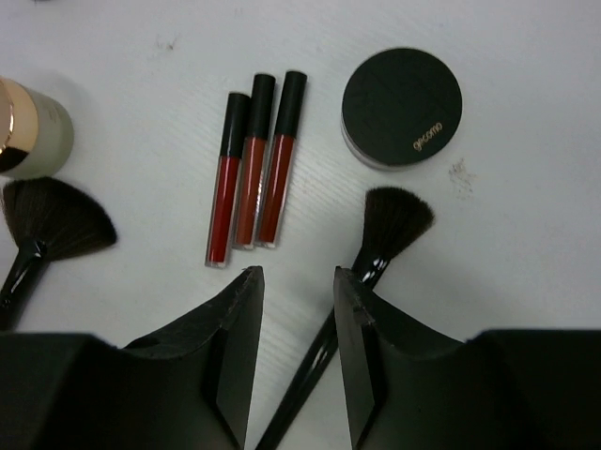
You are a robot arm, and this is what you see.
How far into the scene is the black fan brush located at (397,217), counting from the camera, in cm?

I'd estimate 20.4 centimeters.

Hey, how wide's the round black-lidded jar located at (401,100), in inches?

Something like 2.4 inches.

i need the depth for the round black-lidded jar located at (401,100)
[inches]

Roughly 7.5 inches.

